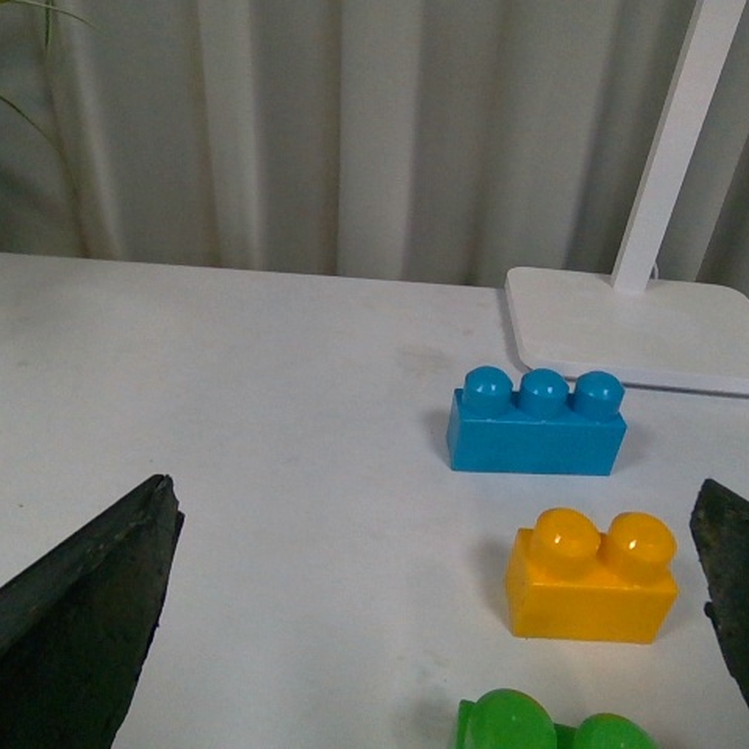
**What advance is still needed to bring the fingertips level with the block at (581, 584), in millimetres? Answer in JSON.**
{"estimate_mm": 100}

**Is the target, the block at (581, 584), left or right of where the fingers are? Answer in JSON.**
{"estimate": "right"}

